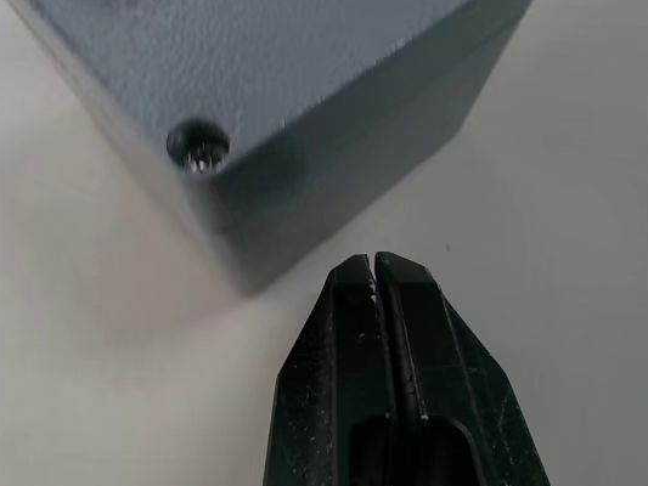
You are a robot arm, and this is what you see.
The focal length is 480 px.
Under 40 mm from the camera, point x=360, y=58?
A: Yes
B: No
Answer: B
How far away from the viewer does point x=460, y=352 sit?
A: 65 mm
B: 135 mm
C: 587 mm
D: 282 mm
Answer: A
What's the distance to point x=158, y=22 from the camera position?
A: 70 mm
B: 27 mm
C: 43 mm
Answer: A
